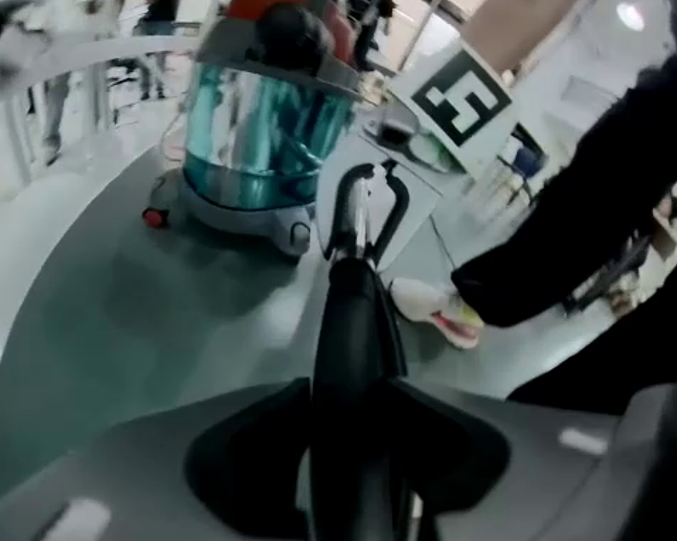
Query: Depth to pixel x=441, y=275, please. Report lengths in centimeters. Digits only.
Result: 61
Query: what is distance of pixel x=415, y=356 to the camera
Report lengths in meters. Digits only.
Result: 0.39
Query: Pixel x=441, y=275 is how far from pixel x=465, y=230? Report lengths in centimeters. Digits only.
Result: 54
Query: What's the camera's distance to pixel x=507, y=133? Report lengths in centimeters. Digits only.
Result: 11
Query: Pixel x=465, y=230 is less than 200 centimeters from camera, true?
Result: yes
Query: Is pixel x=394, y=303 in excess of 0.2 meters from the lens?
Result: yes
